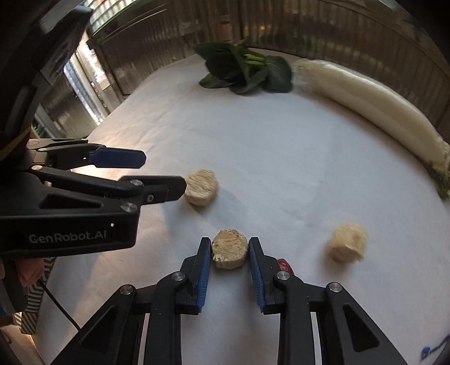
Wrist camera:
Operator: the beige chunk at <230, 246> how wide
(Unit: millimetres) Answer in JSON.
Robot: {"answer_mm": 24}
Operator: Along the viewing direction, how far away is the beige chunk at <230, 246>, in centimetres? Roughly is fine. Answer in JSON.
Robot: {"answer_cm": 11}
